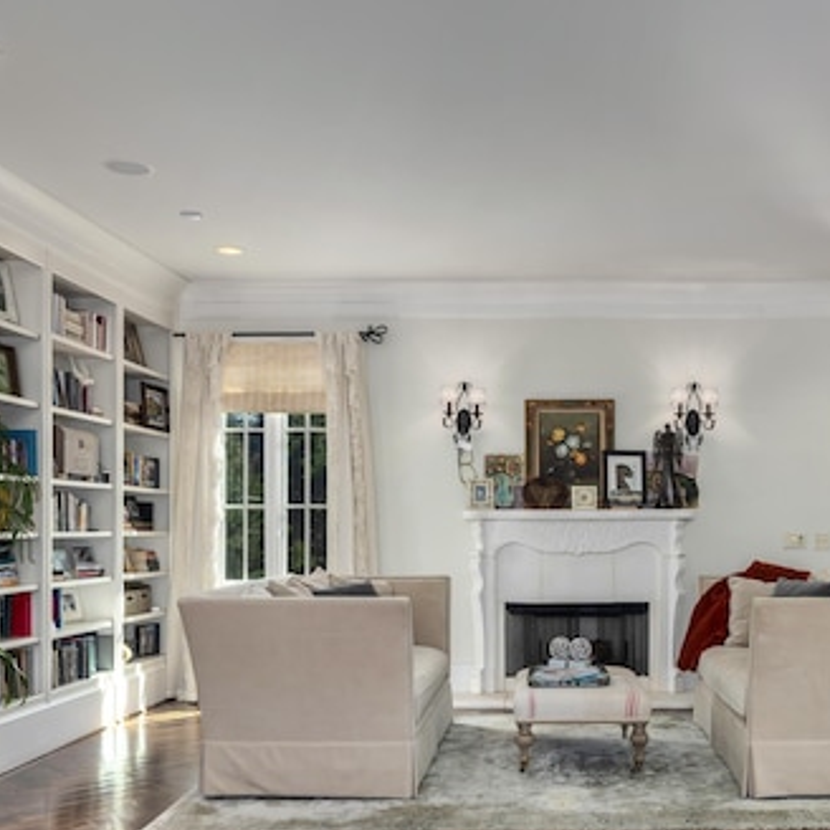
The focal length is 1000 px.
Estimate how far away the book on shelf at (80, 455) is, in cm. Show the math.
Endpoints: (76, 427), (76, 480)
Actual span ≈ 29.9 cm
Apparent span = 480 − 427 = 53 px
Depth = focal length × actual span ÷ apparent span = 1000 × 29.9 ÷ 53 = 564.2 cm
